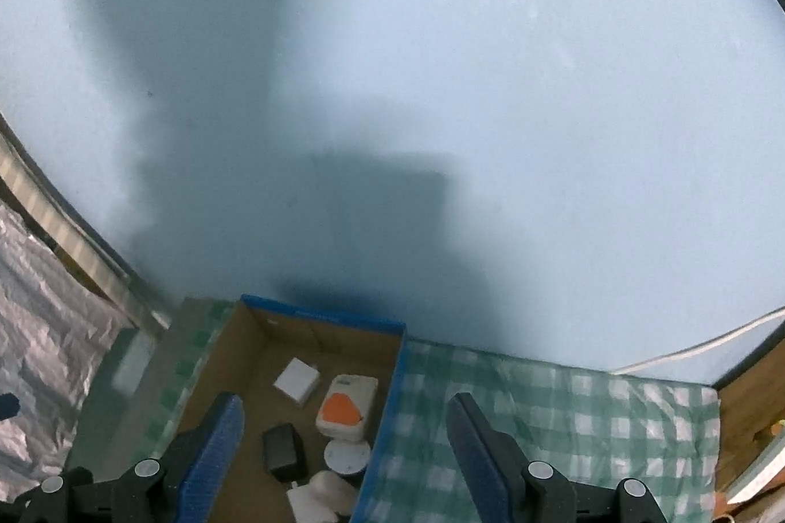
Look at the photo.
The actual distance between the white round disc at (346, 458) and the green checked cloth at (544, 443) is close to 0.264 metres.
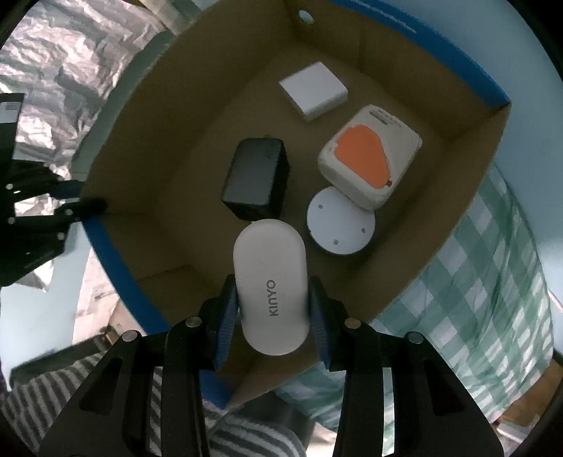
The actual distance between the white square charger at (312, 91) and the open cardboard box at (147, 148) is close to 0.168 metres.
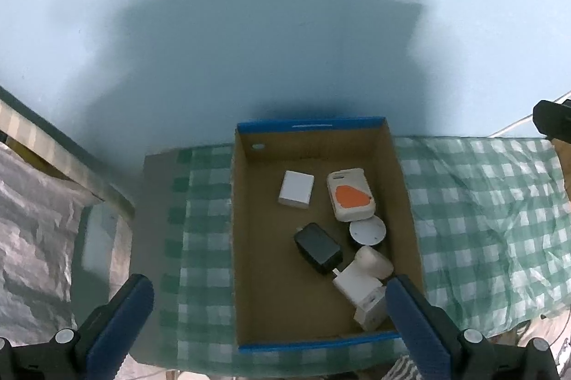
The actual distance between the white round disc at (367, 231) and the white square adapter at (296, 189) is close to 0.130 metres.
